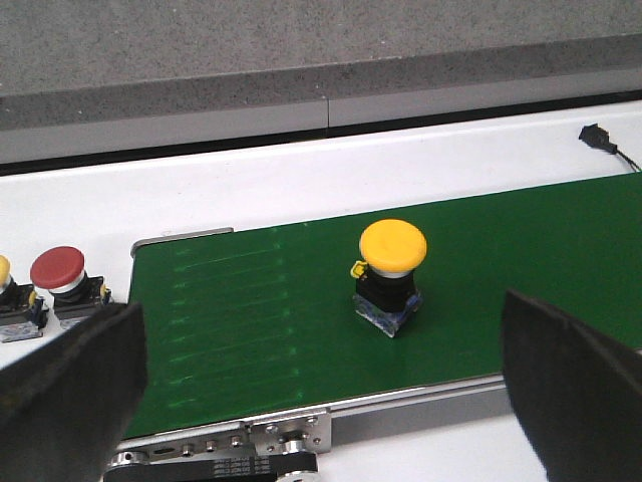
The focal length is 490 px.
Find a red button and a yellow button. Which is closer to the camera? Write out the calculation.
Red button: at (58, 266), depth ≈ 36.4 cm
Yellow button: at (393, 246), depth ≈ 28.9 cm
Depths: 28.9 < 36.4
Answer: yellow button
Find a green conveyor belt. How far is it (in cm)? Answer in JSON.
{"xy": [257, 331], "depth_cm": 32.9}
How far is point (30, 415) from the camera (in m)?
0.064
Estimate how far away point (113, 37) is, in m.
0.551
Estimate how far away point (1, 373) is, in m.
0.068
